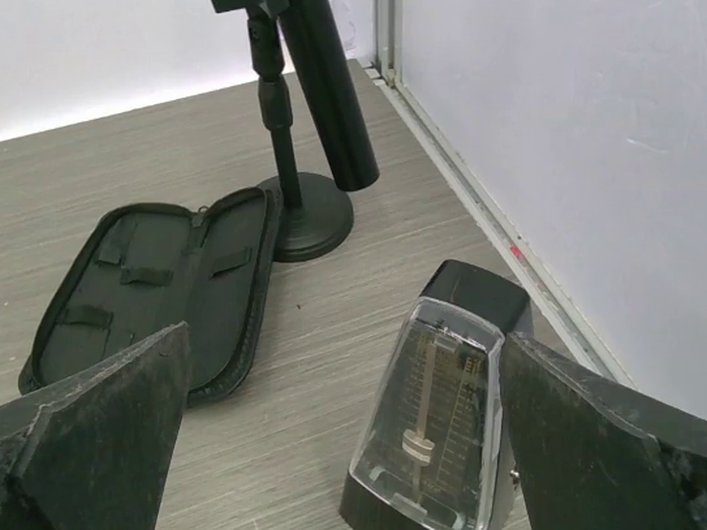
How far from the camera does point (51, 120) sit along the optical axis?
2.206ft

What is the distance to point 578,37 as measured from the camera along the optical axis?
0.399 m

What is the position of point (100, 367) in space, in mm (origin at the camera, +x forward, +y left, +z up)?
(108, 49, -20)

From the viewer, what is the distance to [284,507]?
0.360 m

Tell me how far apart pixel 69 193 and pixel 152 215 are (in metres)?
0.112

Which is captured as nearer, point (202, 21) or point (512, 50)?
point (512, 50)

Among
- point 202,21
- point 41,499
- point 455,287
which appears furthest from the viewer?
point 202,21

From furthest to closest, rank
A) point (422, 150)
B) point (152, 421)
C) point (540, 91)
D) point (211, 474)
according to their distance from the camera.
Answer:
point (422, 150), point (540, 91), point (211, 474), point (152, 421)

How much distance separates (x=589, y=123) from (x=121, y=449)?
401 millimetres

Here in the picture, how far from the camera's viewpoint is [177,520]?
14.11 inches

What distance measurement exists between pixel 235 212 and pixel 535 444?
1.447 feet

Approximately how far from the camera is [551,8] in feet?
1.375

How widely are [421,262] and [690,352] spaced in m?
0.213

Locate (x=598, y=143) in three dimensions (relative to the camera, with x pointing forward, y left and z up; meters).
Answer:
(0.411, -0.178, 0.088)

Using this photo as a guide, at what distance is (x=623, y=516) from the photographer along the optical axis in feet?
0.256

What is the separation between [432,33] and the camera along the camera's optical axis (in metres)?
0.617

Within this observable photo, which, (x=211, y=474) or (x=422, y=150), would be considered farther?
(x=422, y=150)

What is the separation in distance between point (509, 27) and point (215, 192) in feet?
1.022

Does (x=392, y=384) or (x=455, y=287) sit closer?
(x=455, y=287)

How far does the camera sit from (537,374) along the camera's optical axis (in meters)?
0.114

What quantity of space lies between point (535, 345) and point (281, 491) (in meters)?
0.289

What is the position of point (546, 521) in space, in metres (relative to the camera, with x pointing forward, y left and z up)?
(0.108, -0.037, -0.050)

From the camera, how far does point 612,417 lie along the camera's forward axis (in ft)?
0.276
